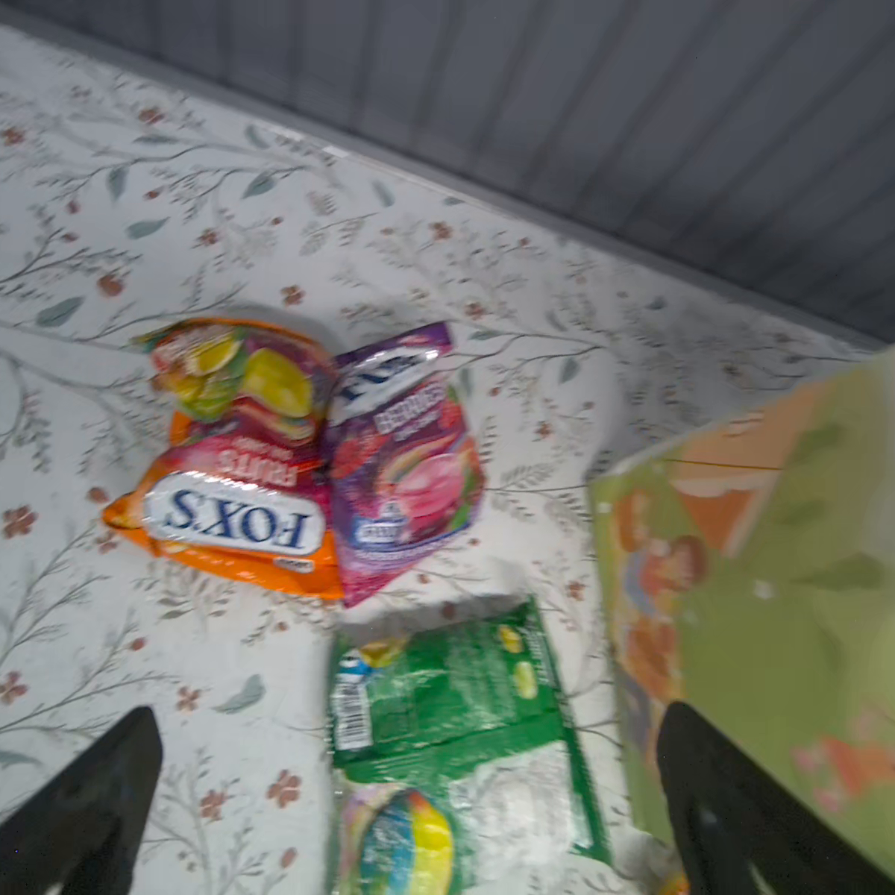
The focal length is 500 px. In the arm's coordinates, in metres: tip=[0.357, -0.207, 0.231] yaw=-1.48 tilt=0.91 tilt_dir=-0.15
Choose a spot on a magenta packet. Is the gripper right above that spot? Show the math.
Magenta packet: pixel (404, 472)
Spot straight below the gripper: (293, 701)
Error right in the image: about 0.046 m
Error up in the image: about 0.110 m
Image right, in the arm's axes = (cos(yaw), sin(yaw)) = (cos(-1.48), sin(-1.48)) = (0.091, -0.996)
Image up, in the arm's axes = (-sin(yaw), cos(yaw)) = (0.996, 0.091)
Move = error right * image right + error up * image up = 0.046 * (0.091, -0.996) + 0.110 * (0.996, 0.091) = (0.114, -0.036) m
Goal = tip + move = (0.357, -0.207) + (0.114, -0.036) = (0.471, -0.243) m
Length of the move = sqrt(0.114^2 + (-0.036)^2) = 0.120 m
Lined up (within 0.02 m)? 0.120 >= 0.02, so no
